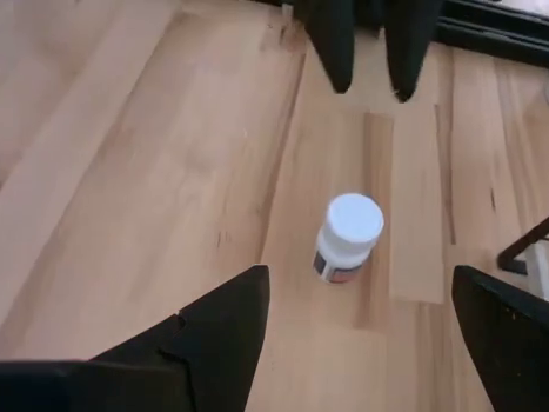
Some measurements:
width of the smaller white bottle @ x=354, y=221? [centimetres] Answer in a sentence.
The width of the smaller white bottle @ x=354, y=221 is 3.1 centimetres.
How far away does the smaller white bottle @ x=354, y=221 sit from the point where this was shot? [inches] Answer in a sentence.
The smaller white bottle @ x=354, y=221 is at a depth of 8.5 inches.
